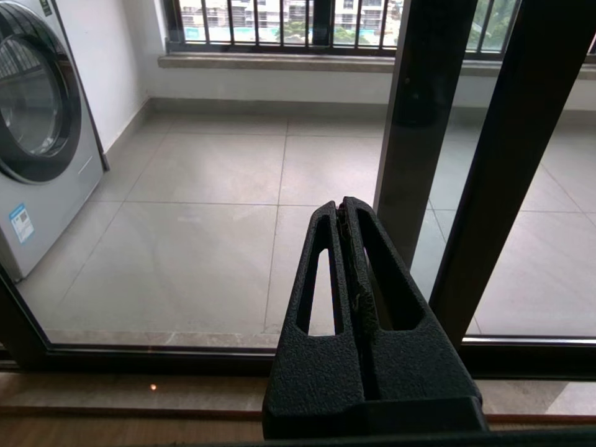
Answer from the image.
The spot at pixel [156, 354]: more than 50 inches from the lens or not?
No.

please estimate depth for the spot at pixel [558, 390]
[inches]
Close to 34.5 inches.

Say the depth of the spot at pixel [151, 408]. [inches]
34.7 inches, roughly.

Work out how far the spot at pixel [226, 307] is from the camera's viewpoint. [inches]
Somewhere near 44.1 inches.

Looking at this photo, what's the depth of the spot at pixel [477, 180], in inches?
The camera is 23.7 inches from the spot at pixel [477, 180].

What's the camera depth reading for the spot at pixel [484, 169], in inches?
Looks like 23.0 inches.

